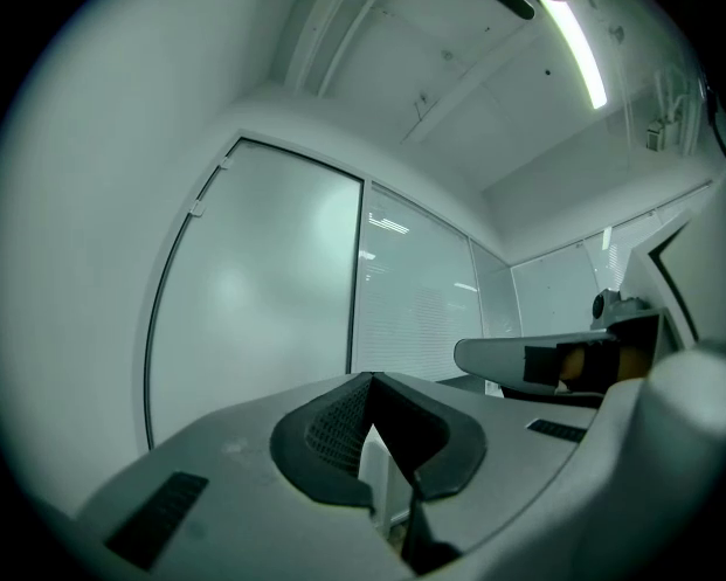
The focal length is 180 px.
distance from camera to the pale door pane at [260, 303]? About 71.4 centimetres.
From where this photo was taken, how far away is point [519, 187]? About 205.6 centimetres.
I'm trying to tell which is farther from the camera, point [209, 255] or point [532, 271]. Point [532, 271].
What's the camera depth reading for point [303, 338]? About 77.1 centimetres.
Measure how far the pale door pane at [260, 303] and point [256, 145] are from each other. About 102.2 centimetres.
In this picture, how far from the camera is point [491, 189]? About 252.3 centimetres.
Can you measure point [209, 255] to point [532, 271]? About 348.9 centimetres.
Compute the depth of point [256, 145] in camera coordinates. About 84.2 centimetres.
